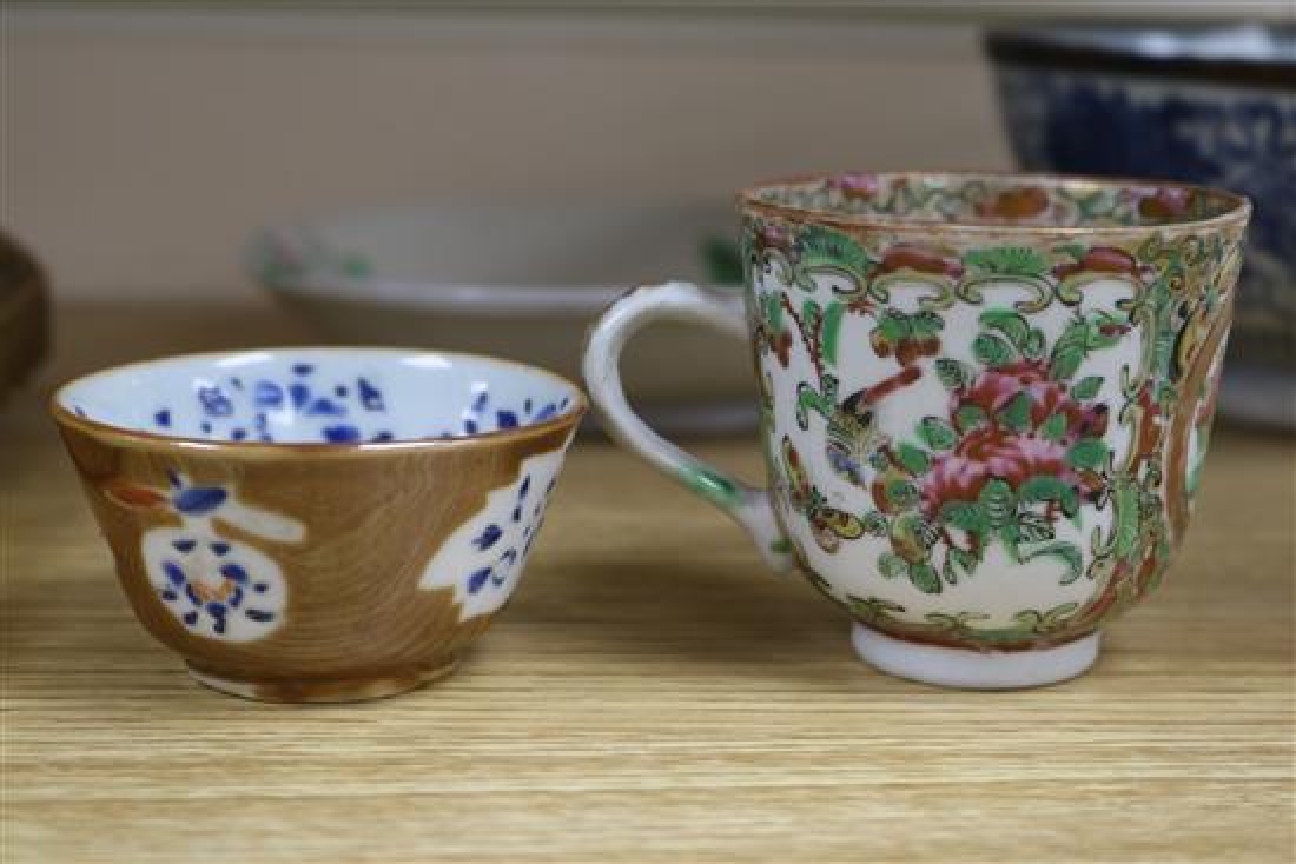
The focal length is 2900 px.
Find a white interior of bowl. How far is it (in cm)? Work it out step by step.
Location: (321, 396)
Opposite edges: (57, 396), (576, 396)
Size in pixels = 576 - 57 = 519 px
Actual size: about 8.2 cm
Depth = focal length * actual size / size in pixels = 2900 * 8.2 / 519 = 45.8 cm
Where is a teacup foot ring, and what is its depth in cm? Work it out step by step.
Location: (328, 686)
Opposite edges: (194, 679), (458, 665)
Size in pixels = sqrt((458 - 194)^2 + (679 - 665)^2) = 264 px
Actual size: about 3.7 cm
Depth = focal length * actual size / size in pixels = 2900 * 3.7 / 264 = 40.6 cm
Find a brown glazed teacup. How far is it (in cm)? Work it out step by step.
Location: (319, 504)
Opposite edges: (93, 504), (545, 500)
Size in pixels = sqrt((545 - 93)^2 + (504 - 500)^2) = 452 px
Actual size: about 6.3 cm
Depth = focal length * actual size / size in pixels = 2900 * 6.3 / 452 = 40.4 cm
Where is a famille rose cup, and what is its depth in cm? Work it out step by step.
Location: (967, 401)
Opposite edges: (609, 424), (1212, 387)
Size in pixels = sqrt((1212 - 609)^2 + (424 - 387)^2) = 604 px
Actual size: about 8.5 cm
Depth = focal length * actual size / size in pixels = 2900 * 8.5 / 604 = 40.8 cm
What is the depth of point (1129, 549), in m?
0.412
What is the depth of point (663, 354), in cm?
53.3
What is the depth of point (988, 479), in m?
0.403
